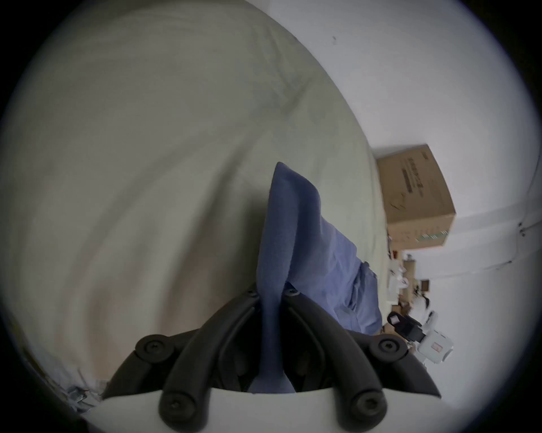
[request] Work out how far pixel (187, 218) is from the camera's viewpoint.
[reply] Roughly 107 mm
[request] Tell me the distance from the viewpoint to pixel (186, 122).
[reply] Roughly 113 mm
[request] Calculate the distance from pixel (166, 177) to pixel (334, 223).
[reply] Roughly 242 mm
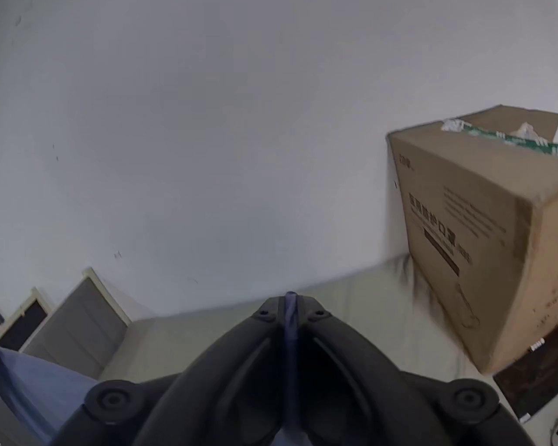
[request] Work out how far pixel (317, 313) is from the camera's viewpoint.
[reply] Roughly 96 mm
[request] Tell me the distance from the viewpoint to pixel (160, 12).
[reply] Roughly 569 mm
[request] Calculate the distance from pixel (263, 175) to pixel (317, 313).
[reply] Roughly 762 mm
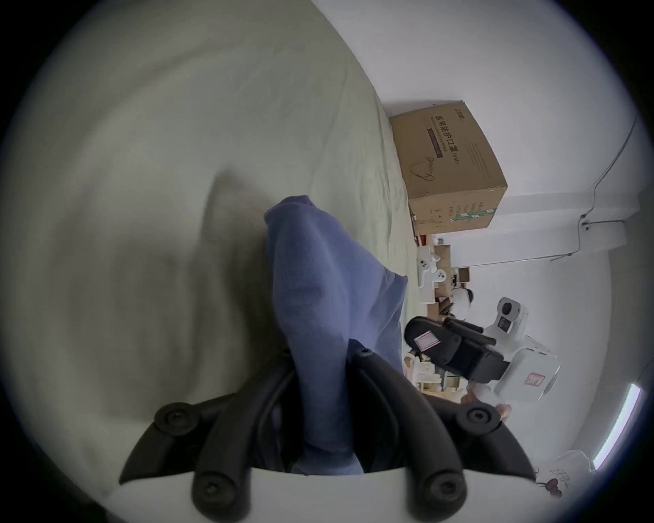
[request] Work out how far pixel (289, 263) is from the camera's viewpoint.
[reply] Roughly 84 mm
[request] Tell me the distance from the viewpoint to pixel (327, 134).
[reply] Roughly 182 mm
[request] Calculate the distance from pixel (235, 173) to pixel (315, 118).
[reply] Roughly 131 mm
